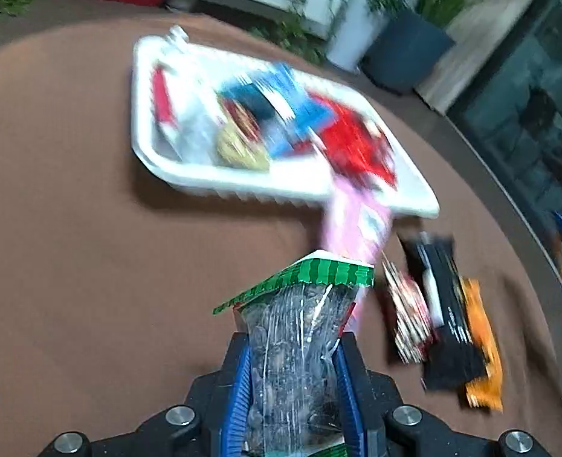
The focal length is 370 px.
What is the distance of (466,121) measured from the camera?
303.2cm

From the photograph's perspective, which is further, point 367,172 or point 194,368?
point 367,172

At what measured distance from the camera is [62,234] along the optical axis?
0.189 meters

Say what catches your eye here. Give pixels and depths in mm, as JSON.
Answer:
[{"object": "brown table", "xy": [2, 298], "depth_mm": 148}, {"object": "seed packet", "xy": [295, 346], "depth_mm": 112}, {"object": "pink packet", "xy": [354, 225], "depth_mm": 246}, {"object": "white tray", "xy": [194, 174], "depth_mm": 227}, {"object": "long black packet", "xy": [445, 328], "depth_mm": 234}, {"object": "speckled brown-and-white bar", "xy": [405, 316], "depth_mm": 242}]

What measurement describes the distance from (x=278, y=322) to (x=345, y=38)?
2.588m

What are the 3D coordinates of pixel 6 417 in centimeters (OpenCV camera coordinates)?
(-12.1, 7.9, 11.5)

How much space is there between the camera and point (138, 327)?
0.177m

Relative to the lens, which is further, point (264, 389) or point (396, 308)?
point (396, 308)

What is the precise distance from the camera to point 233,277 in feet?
0.745

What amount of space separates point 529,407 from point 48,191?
41.5cm

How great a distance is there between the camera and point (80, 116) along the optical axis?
0.256 meters

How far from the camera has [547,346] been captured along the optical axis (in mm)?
334

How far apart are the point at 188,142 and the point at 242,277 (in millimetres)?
104

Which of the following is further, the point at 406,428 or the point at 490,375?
the point at 490,375

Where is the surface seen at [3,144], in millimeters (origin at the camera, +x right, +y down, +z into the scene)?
(-194, -62, 206)

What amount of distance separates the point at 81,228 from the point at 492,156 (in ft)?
10.855

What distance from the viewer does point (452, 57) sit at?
8.408 feet

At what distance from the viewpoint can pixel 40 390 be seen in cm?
13.2
